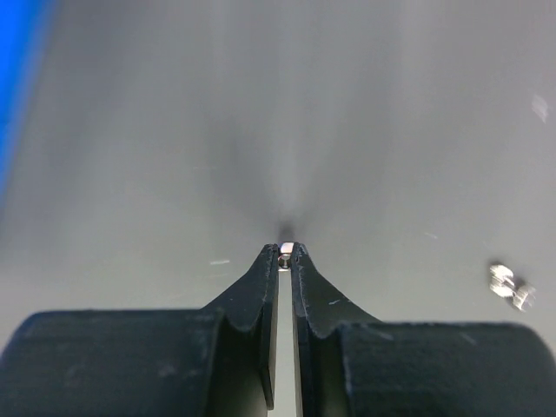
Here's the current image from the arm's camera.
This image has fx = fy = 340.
How far from the camera would you say pixel (x=509, y=285) is? No need to be exact. 7 in
How far from the camera would you say pixel (x=38, y=101) is? No need to be exact. 5 in
How far from the camera would you say pixel (x=147, y=118) is? No need to be exact. 6 in
How far from the camera would you say pixel (x=442, y=183) is? No need to be exact. 6 in
How far from the camera would you say pixel (x=249, y=160) is? No need to be exact. 6 in
How far from the camera would you say pixel (x=316, y=153) is? No need to be exact. 6 in
Work out how far pixel (x=249, y=160) is from pixel (x=509, y=285). No need to be exact. 6 in
